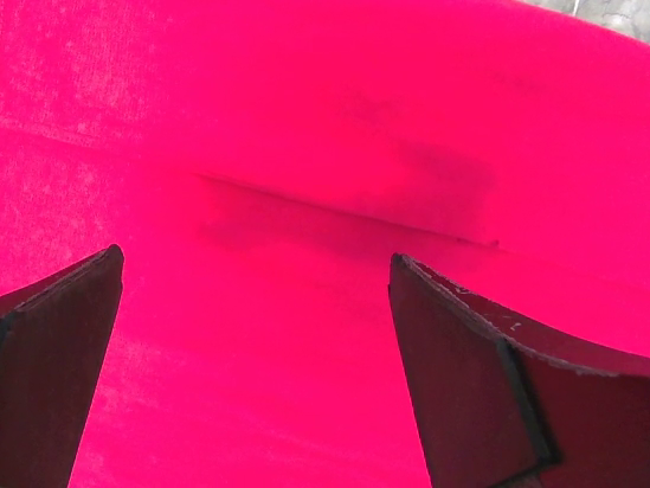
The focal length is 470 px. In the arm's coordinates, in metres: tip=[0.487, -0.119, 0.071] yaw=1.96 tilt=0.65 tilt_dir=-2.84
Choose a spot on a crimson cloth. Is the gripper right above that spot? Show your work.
Crimson cloth: pixel (268, 106)
Where the gripper would land: (252, 220)
Error right in the image ≈ 0.007 m
Error up in the image ≈ 0.048 m
Image right, in the arm's axes = (cos(yaw), sin(yaw)) = (cos(1.96), sin(1.96)) = (-0.379, 0.925)
Image up, in the arm's axes = (-sin(yaw), cos(yaw)) = (-0.925, -0.379)
Move = error right · image right + error up · image up = 0.007 · (-0.379, 0.925) + 0.048 · (-0.925, -0.379) = (-0.047, -0.012) m
New position = tip + move = (0.487, -0.119) + (-0.047, -0.012) = (0.440, -0.131) m
Length of the move = √((-0.047)² + (-0.012)²) = 0.049 m
Lined up (within 0.02 m)? 0.049 ≥ 0.02, so no
